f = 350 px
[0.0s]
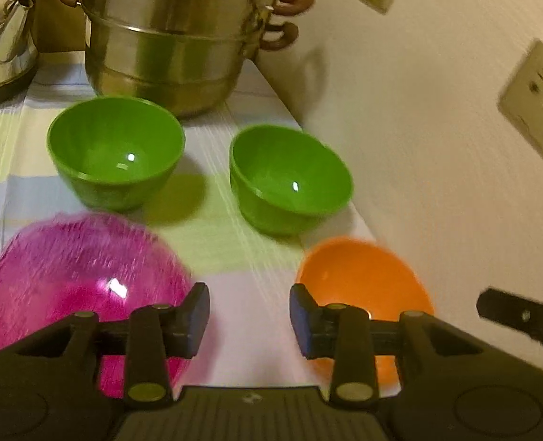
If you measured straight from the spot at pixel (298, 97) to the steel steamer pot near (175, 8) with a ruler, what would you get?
Somewhere around 12.5 inches.
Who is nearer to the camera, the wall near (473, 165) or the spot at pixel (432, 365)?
The spot at pixel (432, 365), it seems.
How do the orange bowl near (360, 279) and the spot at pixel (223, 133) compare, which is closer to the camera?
It looks like the orange bowl near (360, 279) is nearer.
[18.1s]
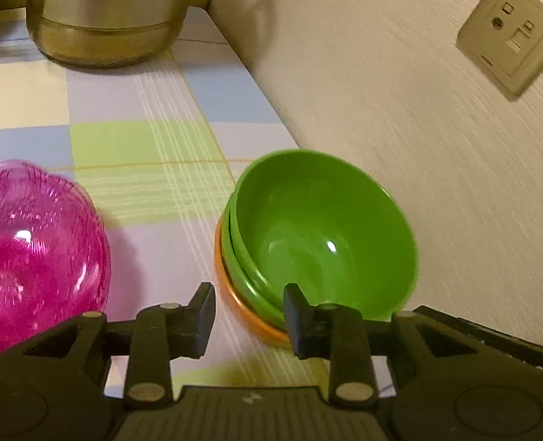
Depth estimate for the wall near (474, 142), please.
Roughly 11.5 inches.
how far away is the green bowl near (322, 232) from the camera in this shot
12.4 inches, roughly.
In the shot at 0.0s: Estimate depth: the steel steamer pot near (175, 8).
About 14.7 inches from the camera.
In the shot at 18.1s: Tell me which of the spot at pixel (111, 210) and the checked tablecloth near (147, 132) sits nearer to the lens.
The spot at pixel (111, 210), it seems.
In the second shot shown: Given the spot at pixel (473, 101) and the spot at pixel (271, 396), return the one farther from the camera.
The spot at pixel (473, 101) is farther.
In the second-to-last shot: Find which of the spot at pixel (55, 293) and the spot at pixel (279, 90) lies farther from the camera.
I'd go with the spot at pixel (279, 90).
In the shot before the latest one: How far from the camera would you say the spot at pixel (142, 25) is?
Roughly 15.0 inches.
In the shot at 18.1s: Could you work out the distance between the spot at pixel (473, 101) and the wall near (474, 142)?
Approximately 1.5 inches.
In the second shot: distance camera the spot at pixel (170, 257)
About 12.8 inches from the camera.
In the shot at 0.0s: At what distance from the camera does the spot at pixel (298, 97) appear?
Its depth is about 25.2 inches.
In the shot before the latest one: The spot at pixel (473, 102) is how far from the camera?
It's roughly 13.4 inches from the lens.
